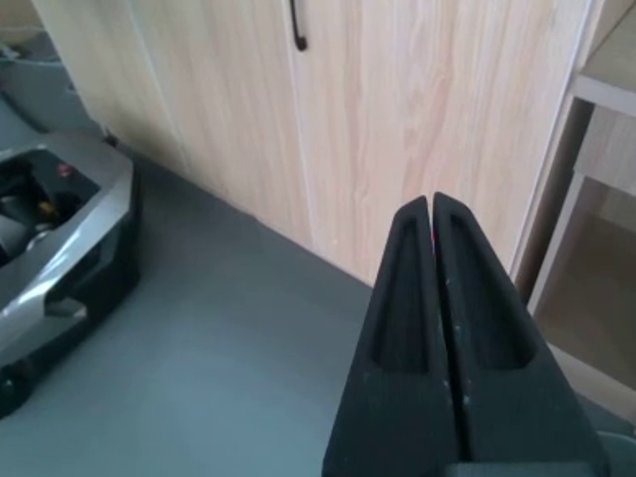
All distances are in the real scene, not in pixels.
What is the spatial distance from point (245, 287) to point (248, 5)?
21.77 inches

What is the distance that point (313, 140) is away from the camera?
899mm

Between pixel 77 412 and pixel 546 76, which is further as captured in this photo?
pixel 77 412

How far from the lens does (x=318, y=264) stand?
116.1 centimetres

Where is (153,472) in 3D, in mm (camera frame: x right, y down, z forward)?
(-262, 382, 924)

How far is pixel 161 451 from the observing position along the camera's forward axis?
3.091 feet

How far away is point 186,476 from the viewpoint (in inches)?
35.98

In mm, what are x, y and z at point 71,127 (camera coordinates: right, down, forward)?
(-629, -286, 1497)

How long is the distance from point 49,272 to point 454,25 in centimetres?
75.5

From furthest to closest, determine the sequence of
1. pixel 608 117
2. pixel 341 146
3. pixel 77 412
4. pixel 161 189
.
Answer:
pixel 161 189 → pixel 77 412 → pixel 341 146 → pixel 608 117

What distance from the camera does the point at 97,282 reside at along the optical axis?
40.76 inches

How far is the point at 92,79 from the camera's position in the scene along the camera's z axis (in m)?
1.233

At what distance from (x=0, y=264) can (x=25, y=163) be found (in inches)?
8.51

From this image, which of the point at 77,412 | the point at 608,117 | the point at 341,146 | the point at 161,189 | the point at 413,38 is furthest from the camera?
the point at 161,189

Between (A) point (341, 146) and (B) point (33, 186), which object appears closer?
(A) point (341, 146)

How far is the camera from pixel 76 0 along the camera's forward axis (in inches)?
42.11

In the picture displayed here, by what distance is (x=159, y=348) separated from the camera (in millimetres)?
1066

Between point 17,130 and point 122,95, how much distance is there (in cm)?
46.6

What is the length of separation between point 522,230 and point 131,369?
73.4 centimetres

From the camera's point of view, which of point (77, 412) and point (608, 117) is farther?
point (77, 412)

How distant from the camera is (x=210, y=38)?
2.939 feet

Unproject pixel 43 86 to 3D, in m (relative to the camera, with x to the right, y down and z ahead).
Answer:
(-0.748, -0.420, 1.610)

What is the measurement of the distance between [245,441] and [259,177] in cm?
47.7
